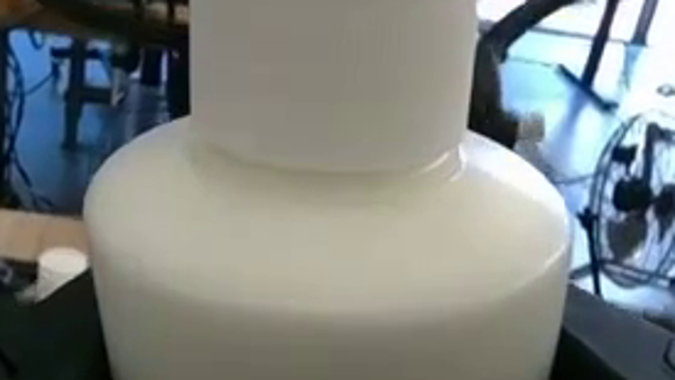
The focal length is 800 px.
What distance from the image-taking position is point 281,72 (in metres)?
0.062

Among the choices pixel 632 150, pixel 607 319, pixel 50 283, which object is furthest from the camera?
pixel 632 150

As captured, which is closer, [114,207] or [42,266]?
[114,207]

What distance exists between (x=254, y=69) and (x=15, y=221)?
0.777 m

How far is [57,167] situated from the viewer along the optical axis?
2.681 m

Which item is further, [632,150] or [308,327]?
[632,150]

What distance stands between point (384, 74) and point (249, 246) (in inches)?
0.67

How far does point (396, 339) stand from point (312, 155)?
0.052 ft

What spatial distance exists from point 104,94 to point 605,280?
1853 millimetres

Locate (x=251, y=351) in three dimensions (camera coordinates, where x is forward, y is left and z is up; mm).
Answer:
(62, 7, -12)

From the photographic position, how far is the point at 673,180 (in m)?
2.667

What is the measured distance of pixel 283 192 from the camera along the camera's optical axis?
0.217 ft

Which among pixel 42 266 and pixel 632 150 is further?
pixel 632 150

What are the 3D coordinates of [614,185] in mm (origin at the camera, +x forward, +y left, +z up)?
(2530, -830, 20)

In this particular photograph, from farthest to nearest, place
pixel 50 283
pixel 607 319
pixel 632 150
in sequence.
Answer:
pixel 632 150
pixel 50 283
pixel 607 319

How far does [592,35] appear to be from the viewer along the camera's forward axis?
490.7 cm

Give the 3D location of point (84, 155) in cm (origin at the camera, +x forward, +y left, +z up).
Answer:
(282.0, 92.0, 12.5)

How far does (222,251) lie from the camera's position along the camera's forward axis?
63 millimetres

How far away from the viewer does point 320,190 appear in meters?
0.067

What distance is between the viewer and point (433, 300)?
2.46 inches

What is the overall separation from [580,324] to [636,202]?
2580mm

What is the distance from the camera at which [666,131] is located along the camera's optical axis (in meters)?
2.677
